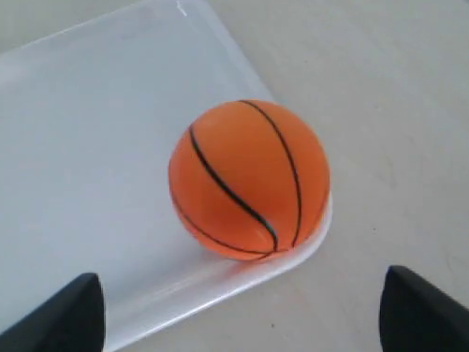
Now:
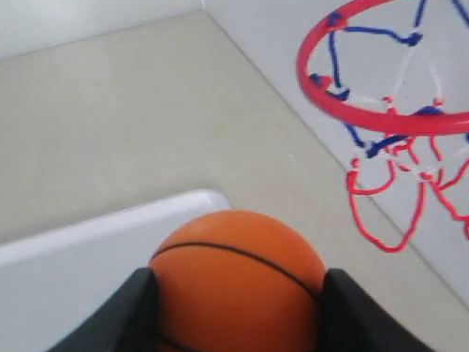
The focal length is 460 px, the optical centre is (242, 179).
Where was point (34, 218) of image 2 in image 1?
out of view
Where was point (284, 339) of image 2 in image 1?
moved
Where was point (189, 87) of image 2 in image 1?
out of view
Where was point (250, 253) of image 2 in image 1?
moved
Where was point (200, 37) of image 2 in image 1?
out of view
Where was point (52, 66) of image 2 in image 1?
out of view
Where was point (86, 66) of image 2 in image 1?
out of view
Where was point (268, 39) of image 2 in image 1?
out of view
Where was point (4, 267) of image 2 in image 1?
out of view
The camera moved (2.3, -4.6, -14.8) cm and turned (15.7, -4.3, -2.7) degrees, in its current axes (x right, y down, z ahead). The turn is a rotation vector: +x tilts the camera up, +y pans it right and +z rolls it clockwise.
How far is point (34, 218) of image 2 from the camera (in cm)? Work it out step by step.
In image 1: out of view, so can't triangulate
Depth by eye ≈ 46.9 cm
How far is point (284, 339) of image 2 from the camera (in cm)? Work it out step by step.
In image 1: it moved, so can't triangulate
Depth by eye ≈ 10.9 cm
